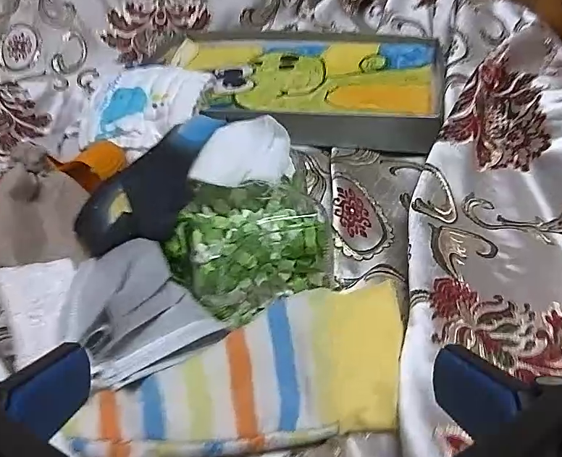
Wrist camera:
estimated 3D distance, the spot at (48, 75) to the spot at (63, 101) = 3.0 inches
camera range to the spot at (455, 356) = 4.8 inches
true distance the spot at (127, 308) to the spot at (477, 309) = 7.9 inches
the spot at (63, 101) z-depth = 24.3 inches
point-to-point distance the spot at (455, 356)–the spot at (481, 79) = 15.8 inches
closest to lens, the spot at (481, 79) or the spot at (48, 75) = the spot at (481, 79)
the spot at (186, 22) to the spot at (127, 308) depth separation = 18.6 inches
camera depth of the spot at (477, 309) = 12.1 inches
